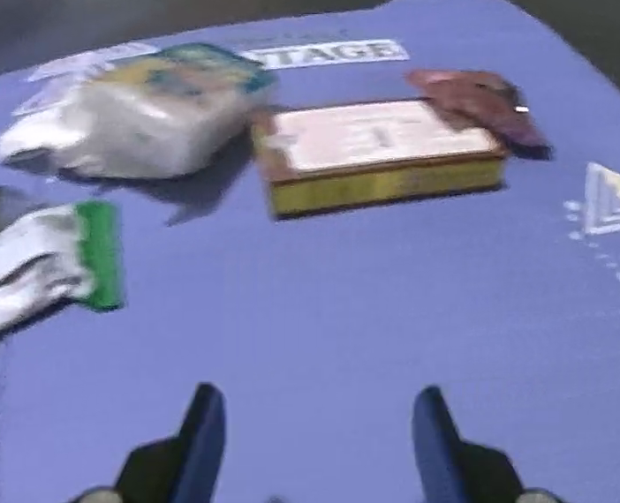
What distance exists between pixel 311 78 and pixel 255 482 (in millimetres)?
263

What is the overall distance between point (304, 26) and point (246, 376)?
315mm

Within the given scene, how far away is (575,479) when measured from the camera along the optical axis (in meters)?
0.168

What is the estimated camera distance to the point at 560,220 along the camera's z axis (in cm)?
25.9

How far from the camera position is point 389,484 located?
6.68 inches

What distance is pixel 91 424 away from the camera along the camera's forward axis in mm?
180

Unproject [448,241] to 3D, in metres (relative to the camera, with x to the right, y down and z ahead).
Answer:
(0.064, -0.005, 0.247)

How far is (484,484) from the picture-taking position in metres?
0.081

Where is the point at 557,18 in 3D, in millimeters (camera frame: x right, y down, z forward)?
(359, -346, 687)

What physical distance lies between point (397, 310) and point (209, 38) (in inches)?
11.23

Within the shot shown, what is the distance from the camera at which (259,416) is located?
0.610ft

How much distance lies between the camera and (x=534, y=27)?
0.417 meters

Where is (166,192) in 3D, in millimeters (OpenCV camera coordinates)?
(-72, -30, 266)

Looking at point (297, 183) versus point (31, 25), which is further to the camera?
point (31, 25)

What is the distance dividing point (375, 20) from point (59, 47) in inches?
14.75

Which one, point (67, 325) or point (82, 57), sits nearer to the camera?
point (67, 325)

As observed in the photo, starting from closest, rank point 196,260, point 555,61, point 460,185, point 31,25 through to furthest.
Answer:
point 196,260, point 460,185, point 555,61, point 31,25

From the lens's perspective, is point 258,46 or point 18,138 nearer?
point 18,138

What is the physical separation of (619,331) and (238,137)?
0.218 m

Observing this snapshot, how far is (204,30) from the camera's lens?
0.410 meters

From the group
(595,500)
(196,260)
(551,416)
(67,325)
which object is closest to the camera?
(595,500)

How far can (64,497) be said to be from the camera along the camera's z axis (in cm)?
15.9

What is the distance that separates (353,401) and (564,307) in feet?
0.346
